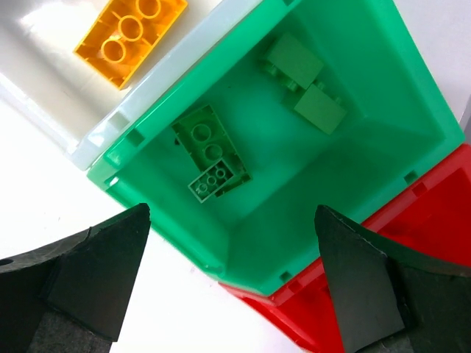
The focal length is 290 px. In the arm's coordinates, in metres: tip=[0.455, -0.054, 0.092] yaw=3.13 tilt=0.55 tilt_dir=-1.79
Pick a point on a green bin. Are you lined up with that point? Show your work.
Green bin: pixel (397, 110)
Where the gripper would land: (225, 178)
Gap right in the picture ≈ 0.100 m
Gap up in the picture ≈ 0.046 m
Picture right, in the arm's axes = (cos(yaw), sin(yaw)) = (cos(3.13), sin(3.13)) = (-1.000, 0.012)
Picture up, in the arm's axes = (-sin(yaw), cos(yaw)) = (-0.012, -1.000)
Move = gap right × picture right + gap up × picture up = 0.100 × (-1.000, 0.012) + 0.046 × (-0.012, -1.000) = (-0.101, -0.045) m
Target = tip + move = (0.455, -0.054) + (-0.101, -0.045) = (0.354, -0.099) m
Length of the move = √((-0.101)² + (-0.045)²) = 0.111 m
Lined up (within 0.02 m)? 0.111 ≥ 0.02, so no
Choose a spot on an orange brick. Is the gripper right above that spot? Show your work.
Orange brick: pixel (132, 29)
Where the gripper would land: (225, 178)
Gap right in the picture ≈ -0.050 m
Gap up in the picture ≈ 0.091 m
Picture right, in the arm's axes = (cos(yaw), sin(yaw)) = (cos(3.13), sin(3.13)) = (-1.000, 0.012)
Picture up, in the arm's axes = (-sin(yaw), cos(yaw)) = (-0.012, -1.000)
Move = gap right × picture right + gap up × picture up = -0.050 × (-1.000, 0.012) + 0.091 × (-0.012, -1.000) = (0.049, -0.092) m
Target = tip + move = (0.455, -0.054) + (0.049, -0.092) = (0.504, -0.146) m
Length of the move = √(0.049² + (-0.092)²) = 0.104 m
Lined up (within 0.02 m)? 0.104 ≥ 0.02, so no
